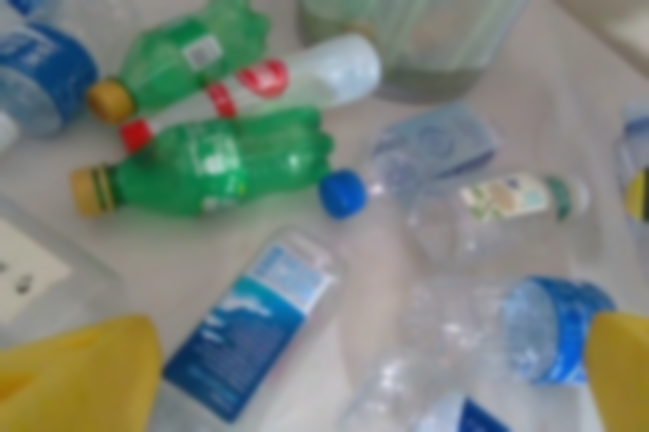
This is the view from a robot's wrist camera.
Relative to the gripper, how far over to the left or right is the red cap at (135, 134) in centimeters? Left 15.6 cm.
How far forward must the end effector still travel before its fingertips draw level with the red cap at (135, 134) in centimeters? 22.7 cm.
